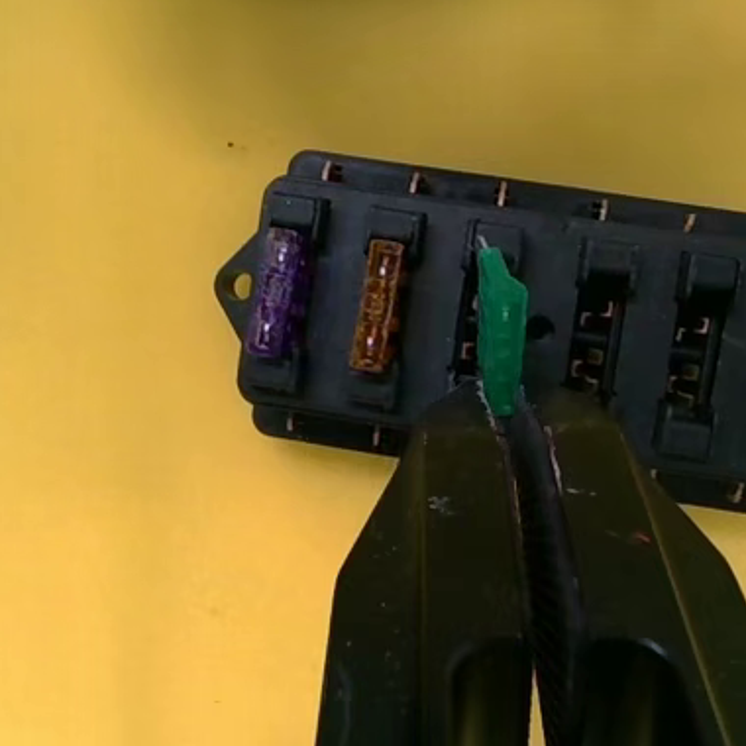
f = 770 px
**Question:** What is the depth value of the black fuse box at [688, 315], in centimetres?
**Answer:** 11.4 centimetres

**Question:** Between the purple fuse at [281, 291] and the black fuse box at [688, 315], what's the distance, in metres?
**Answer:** 0.060 metres

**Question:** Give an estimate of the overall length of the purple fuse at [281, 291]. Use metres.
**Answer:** 0.019 metres

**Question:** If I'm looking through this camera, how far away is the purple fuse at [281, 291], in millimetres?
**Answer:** 113 millimetres

